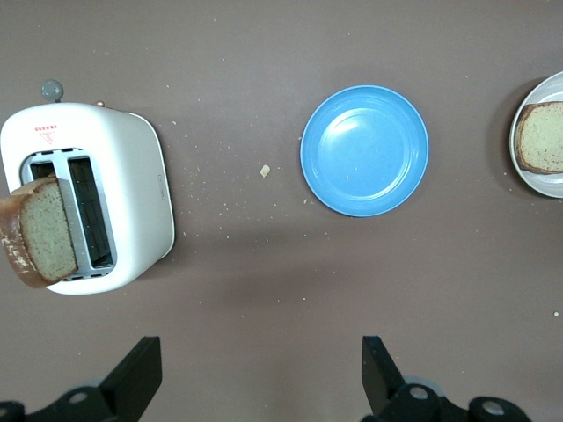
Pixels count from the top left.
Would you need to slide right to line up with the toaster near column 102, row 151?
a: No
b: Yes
a
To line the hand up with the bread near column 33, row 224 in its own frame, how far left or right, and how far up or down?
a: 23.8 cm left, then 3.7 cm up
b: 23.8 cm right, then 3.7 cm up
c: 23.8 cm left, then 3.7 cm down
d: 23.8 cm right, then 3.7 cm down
a
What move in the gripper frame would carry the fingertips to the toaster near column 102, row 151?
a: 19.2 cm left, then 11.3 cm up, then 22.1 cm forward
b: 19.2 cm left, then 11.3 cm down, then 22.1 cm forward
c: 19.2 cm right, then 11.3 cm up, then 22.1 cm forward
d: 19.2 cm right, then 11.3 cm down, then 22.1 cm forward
a
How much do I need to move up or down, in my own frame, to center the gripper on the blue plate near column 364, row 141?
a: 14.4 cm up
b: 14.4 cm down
a
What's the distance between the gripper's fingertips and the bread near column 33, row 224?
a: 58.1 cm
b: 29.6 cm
b
